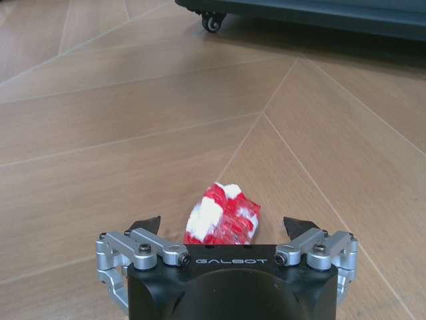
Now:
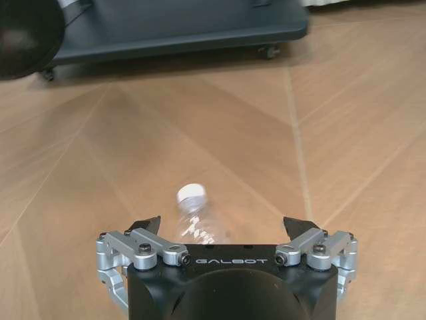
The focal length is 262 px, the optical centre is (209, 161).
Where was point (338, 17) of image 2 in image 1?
out of view
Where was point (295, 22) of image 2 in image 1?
out of view
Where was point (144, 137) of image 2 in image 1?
[379, 157]
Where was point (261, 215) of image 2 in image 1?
out of view
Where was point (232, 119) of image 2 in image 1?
out of view
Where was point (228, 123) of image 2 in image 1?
out of view
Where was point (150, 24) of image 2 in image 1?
out of view
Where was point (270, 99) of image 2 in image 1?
out of view
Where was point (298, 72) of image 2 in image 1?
out of view
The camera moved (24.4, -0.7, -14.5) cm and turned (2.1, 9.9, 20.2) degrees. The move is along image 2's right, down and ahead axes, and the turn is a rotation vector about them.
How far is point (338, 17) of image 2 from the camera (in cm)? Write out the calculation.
Same point in image 1: out of view, so can't triangulate
Estimated depth ≈ 69.6 cm
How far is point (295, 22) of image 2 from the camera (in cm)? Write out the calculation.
Same point in image 1: out of view, so can't triangulate
Estimated depth ≈ 50.1 cm
